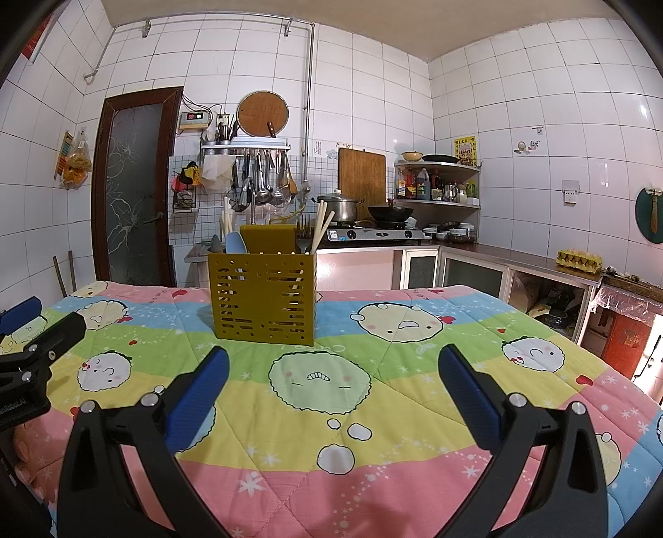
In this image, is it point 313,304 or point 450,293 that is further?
point 450,293

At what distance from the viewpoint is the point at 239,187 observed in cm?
152.1

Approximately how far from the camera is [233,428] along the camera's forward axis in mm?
186

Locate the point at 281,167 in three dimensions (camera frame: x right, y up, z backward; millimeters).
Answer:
(-343, 710, -1613)

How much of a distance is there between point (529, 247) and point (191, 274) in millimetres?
2437

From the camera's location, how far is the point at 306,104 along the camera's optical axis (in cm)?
160.1

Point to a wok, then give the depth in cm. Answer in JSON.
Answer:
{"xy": [390, 213], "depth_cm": 161.1}

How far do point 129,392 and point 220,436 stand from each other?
0.13m

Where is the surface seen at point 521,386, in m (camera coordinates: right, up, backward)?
(0.217, -0.132, -0.210)

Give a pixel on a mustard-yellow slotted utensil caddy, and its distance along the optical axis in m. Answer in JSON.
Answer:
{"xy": [263, 298], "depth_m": 0.342}

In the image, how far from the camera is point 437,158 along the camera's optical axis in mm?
1831

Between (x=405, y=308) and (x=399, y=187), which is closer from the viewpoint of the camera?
(x=405, y=308)

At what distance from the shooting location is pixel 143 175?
1271 mm

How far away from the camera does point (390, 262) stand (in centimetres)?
155.9

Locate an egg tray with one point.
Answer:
(578,261)

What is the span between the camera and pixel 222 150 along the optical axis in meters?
1.38

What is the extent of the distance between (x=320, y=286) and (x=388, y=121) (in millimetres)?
1614

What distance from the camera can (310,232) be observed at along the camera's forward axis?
1656mm

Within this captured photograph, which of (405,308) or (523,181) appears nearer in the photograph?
(405,308)

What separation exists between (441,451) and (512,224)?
79.20 inches
